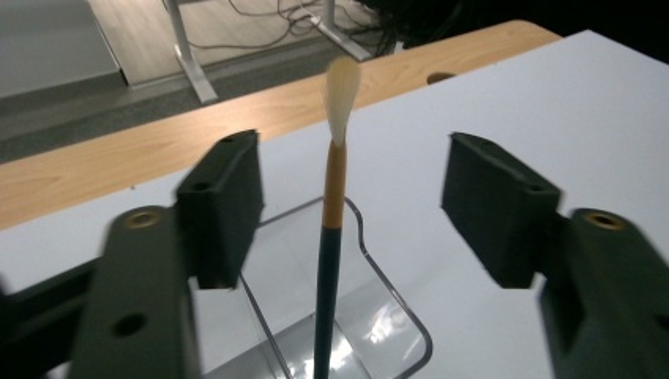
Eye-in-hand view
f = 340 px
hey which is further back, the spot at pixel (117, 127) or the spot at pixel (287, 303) The spot at pixel (117, 127).
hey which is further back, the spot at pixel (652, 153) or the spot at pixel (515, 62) The spot at pixel (515, 62).
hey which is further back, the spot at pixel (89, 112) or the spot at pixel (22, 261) The spot at pixel (89, 112).
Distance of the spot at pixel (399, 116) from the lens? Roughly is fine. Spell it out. Thirteen inches.
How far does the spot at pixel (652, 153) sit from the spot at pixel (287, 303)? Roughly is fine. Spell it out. Fourteen inches.
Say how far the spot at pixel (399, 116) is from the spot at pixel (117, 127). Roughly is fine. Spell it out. Fifty inches.
